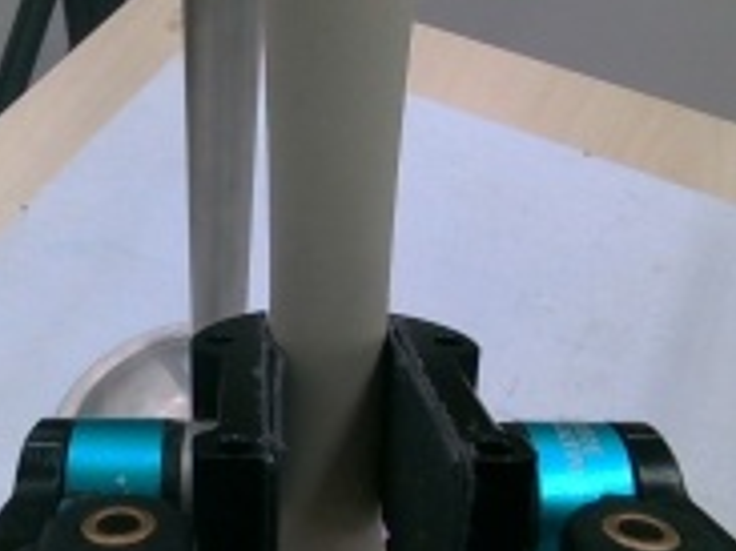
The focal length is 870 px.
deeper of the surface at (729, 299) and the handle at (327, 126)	the surface at (729, 299)
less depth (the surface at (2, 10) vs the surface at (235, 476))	the surface at (235, 476)
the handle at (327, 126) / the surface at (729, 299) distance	43cm
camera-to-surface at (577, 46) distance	176cm
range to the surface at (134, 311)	41cm
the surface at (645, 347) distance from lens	45cm
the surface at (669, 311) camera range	46cm
